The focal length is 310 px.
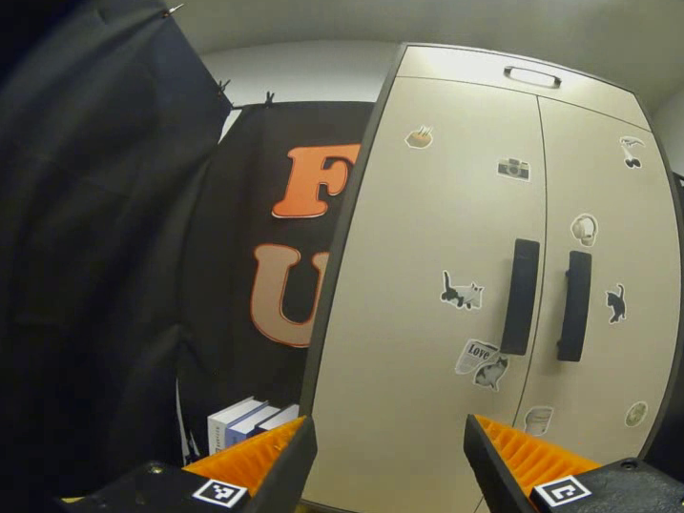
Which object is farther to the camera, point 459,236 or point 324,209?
point 324,209

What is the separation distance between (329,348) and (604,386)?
337 mm

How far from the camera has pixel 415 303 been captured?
31.7 centimetres

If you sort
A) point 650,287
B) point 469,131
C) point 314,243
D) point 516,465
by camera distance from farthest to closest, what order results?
point 314,243, point 469,131, point 650,287, point 516,465

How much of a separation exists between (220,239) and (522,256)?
80.5cm

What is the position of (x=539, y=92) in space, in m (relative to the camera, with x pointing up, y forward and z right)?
(0.327, 0.362, 0.313)

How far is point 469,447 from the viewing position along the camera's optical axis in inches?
4.40

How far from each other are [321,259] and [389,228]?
466 millimetres

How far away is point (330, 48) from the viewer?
153.8 centimetres

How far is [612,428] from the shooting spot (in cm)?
19.9

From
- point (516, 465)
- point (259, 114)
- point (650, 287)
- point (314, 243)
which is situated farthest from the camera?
point (259, 114)

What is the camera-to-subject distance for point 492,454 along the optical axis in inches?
3.35

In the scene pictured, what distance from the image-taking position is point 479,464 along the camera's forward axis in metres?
0.092

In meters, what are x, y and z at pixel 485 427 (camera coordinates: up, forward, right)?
(-0.092, 0.110, 0.064)

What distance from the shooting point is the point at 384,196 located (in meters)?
0.364

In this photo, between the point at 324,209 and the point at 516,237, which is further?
the point at 324,209

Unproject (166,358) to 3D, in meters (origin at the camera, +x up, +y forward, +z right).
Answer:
(-0.298, 0.693, -0.495)

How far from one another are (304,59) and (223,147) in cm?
105.1

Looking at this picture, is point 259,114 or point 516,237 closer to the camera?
point 516,237

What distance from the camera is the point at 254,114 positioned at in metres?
1.020

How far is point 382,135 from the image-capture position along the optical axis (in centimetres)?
39.5

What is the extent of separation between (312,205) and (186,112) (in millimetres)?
525

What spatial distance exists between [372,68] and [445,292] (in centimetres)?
163.8
